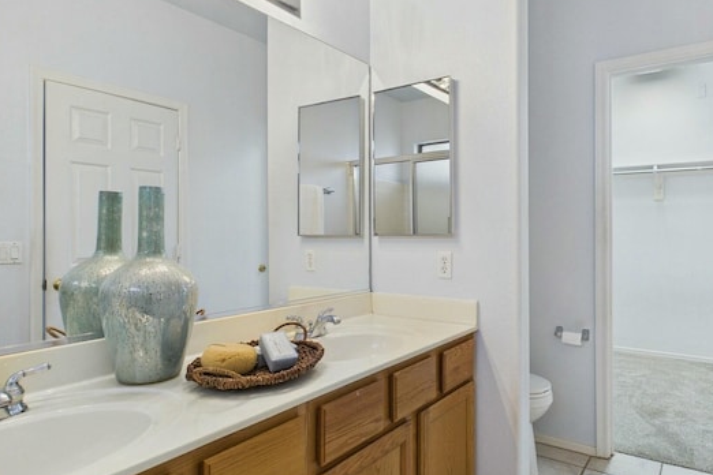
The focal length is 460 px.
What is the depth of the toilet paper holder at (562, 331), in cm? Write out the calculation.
Edge pixels: (553, 332), (590, 336)
Physical size ≈ 20.3 cm
Size in pixels = √((590 − 553)² + (336 − 332)²) = 37 px
Distance from the camera = focal length × physical size / size in pixels = 460 × 20.3 / 37 = 252.4 cm
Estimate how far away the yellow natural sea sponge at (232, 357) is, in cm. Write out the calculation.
Edge pixels: (201, 354), (258, 362)
Physical size ≈ 14.6 cm
Size in pixels = √((258 − 201)² + (362 − 354)²) = 58 px
Distance from the camera = focal length × physical size / size in pixels = 460 × 14.6 / 58 = 115.8 cm
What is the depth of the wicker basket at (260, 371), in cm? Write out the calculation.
Edge pixels: (201, 387), (317, 341)
Physical size ≈ 30.7 cm
Size in pixels = √((317 − 201)² + (387 − 341)²) = 125 px
Distance from the camera = focal length × physical size / size in pixels = 460 × 30.7 / 125 = 113.0 cm
